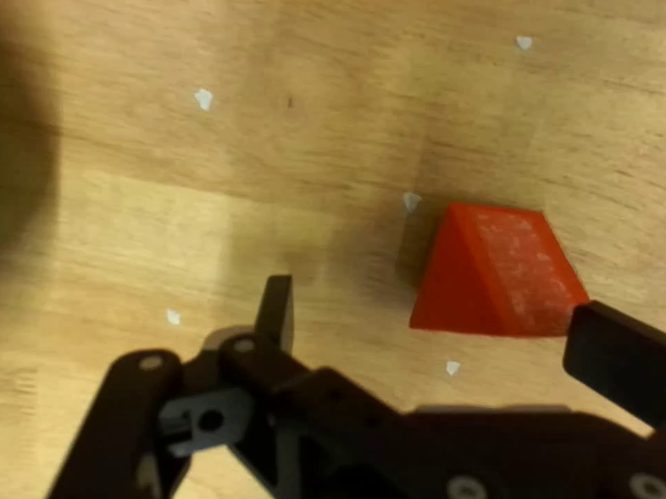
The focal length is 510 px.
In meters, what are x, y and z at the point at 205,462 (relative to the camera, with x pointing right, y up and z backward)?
(-0.052, -0.087, -0.207)

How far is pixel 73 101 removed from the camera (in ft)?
0.501

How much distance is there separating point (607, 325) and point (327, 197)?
3.55 inches

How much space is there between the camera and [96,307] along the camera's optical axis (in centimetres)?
17.9

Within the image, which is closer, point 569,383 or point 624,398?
point 624,398

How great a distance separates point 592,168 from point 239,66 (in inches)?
4.62

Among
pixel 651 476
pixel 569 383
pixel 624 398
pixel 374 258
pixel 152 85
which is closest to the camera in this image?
pixel 651 476

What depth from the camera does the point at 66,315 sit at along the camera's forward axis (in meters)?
0.179

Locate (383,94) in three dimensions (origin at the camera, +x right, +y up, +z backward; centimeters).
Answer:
(1.5, 4.7, -15.5)

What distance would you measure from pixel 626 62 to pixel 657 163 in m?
0.036

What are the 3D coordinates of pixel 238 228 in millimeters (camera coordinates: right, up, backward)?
(-31, 7, -170)

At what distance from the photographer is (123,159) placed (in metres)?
0.160

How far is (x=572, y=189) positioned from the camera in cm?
16.9

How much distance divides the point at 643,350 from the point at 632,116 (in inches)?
3.15

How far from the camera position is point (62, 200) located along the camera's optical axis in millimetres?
164

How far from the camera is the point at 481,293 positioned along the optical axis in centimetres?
14.6

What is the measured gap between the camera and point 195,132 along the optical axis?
0.157 meters

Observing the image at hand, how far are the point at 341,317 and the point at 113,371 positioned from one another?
9.3 cm

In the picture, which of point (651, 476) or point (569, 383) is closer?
point (651, 476)

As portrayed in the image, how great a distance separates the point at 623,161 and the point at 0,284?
212 millimetres

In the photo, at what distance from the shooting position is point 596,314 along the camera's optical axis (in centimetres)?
14.0

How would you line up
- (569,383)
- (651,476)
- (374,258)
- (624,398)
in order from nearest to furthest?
(651,476) < (624,398) < (374,258) < (569,383)
